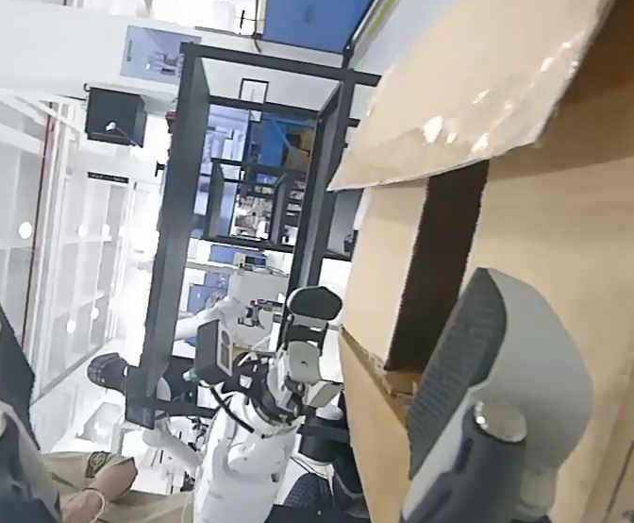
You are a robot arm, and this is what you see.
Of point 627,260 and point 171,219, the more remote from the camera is point 171,219.
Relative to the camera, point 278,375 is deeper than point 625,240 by 38 cm.
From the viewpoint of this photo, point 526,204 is 18 cm away.
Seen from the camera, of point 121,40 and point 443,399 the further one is point 121,40.
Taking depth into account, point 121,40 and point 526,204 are 413 cm apart.
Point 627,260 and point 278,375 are 42 cm apart.
